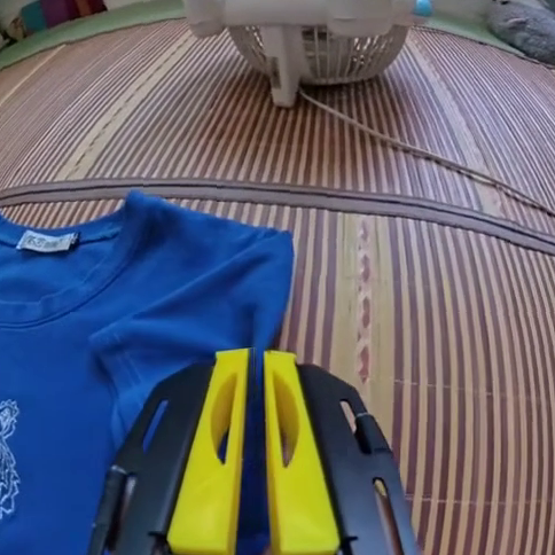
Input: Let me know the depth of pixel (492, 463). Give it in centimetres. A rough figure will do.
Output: 22 cm
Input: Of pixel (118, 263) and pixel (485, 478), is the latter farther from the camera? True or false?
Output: false
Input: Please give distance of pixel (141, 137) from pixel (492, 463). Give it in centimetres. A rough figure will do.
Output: 62 cm
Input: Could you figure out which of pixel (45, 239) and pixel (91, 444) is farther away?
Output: pixel (45, 239)
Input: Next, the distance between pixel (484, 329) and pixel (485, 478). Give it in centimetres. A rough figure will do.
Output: 14 cm
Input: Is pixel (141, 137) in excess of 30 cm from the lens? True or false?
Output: true
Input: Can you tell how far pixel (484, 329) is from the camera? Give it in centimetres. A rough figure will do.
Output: 29 cm
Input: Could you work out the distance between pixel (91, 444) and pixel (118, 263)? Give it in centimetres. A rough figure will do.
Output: 19 cm
